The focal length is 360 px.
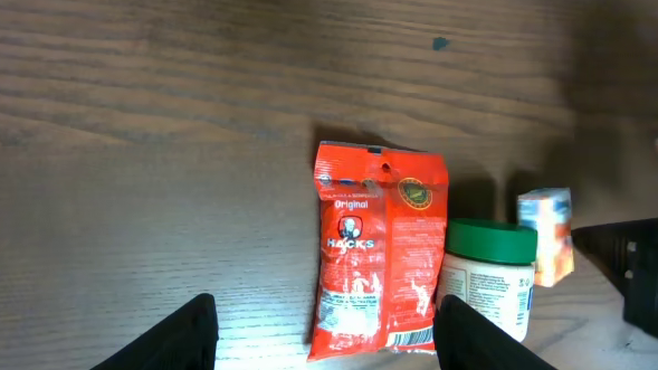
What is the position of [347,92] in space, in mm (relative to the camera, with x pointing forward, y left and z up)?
(282, -15, 72)

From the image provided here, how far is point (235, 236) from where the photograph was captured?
0.267m

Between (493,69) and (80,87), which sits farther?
(493,69)

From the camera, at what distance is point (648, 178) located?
14.27 inches

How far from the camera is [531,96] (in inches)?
12.72

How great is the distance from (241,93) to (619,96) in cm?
35.2

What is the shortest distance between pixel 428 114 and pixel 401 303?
0.151 meters

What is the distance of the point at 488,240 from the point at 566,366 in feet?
0.679

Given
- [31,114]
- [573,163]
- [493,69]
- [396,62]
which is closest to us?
[31,114]

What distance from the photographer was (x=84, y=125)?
0.239 meters

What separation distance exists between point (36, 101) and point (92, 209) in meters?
0.078

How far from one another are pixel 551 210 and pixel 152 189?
0.975 ft

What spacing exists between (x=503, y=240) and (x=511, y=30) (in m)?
0.186

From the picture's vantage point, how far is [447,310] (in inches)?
3.44

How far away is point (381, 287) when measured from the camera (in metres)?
0.261

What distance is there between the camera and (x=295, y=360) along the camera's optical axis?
284 mm

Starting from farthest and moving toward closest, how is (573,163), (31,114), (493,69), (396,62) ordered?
(573,163), (493,69), (396,62), (31,114)

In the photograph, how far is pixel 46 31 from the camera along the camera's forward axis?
230 millimetres

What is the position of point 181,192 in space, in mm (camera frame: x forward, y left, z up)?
(256, 105, -6)

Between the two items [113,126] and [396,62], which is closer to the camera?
[113,126]

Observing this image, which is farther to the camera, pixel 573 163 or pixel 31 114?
pixel 573 163

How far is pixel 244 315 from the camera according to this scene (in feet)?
0.894

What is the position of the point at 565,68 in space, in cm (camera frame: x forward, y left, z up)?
(33.0, -21.5, 10.6)
